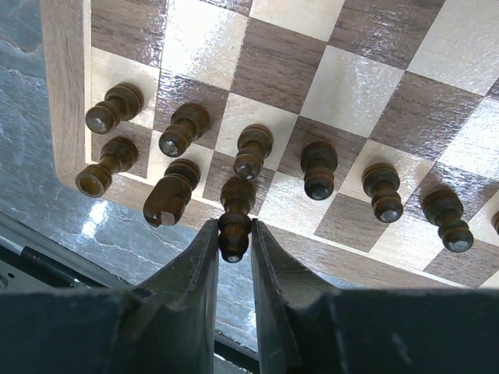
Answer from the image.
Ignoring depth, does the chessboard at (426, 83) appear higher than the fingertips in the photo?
Yes.
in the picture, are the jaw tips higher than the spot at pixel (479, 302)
Yes.
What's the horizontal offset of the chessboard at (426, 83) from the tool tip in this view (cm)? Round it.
7 centimeters to the right.
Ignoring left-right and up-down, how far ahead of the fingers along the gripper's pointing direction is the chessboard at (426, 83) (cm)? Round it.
3 centimeters.
